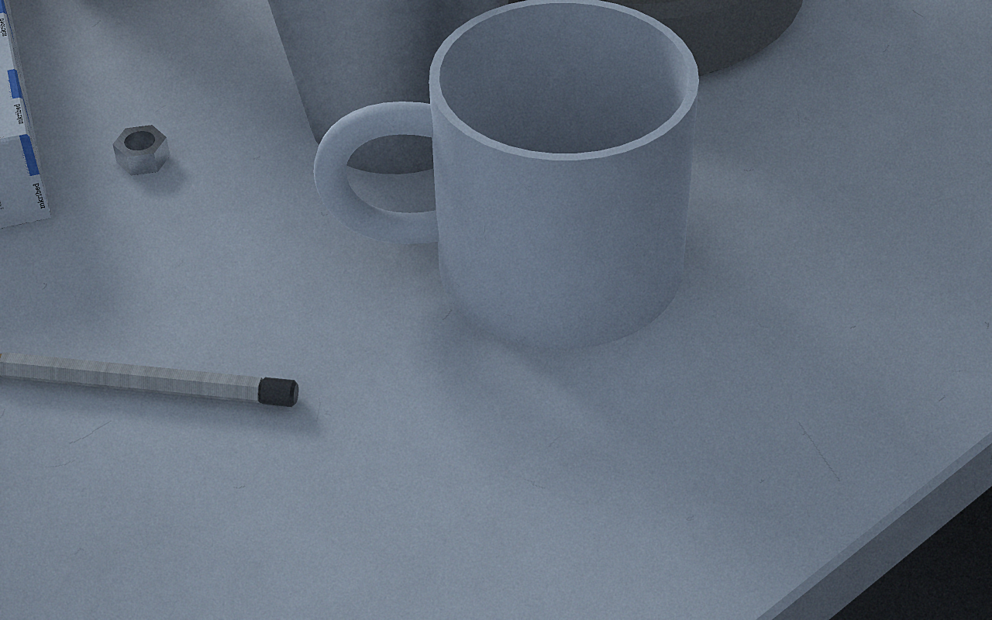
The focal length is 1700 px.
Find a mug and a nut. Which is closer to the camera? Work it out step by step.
Mug: at (541, 211), depth ≈ 48.5 cm
Nut: at (141, 149), depth ≈ 59.5 cm
Comparison: 48.5 < 59.5
Answer: mug
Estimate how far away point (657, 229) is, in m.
0.50
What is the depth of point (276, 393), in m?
0.50
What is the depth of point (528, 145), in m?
0.56
